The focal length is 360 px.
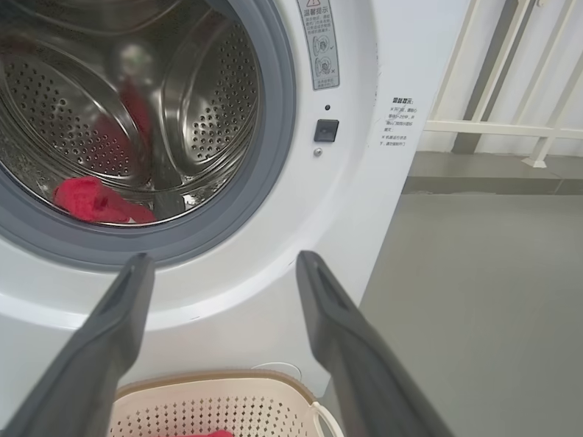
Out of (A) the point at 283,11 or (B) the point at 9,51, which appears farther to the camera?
(B) the point at 9,51

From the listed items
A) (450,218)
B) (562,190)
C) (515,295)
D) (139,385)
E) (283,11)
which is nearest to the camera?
(283,11)

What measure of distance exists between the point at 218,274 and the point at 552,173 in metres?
1.630

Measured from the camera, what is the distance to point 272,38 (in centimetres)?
31.0

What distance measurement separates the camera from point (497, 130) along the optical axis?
164.3 centimetres

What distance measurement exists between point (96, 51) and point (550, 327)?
111.5cm

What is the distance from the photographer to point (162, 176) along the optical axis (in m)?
0.688

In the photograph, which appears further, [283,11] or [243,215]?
[243,215]

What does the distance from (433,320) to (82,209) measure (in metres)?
0.781

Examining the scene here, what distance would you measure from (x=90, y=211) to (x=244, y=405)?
353 millimetres

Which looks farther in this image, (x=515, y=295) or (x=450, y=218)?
(x=450, y=218)

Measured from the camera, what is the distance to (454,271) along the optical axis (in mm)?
1058

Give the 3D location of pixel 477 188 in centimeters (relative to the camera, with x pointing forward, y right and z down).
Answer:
(154.1, 71.3, -11.6)

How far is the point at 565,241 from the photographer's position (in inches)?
50.71

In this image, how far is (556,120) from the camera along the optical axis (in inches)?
63.67

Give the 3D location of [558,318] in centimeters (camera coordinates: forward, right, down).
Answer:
(95.3, 61.9, 23.5)

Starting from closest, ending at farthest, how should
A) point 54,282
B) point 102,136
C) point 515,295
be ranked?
point 54,282, point 102,136, point 515,295

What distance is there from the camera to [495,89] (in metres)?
1.553

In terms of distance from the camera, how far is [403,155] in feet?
1.308

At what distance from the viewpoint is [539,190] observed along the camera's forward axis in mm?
1577

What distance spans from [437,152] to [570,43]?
1.975 feet

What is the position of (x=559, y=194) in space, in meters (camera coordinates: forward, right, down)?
(1.593, 1.046, -0.096)

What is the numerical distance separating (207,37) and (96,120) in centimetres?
25.6
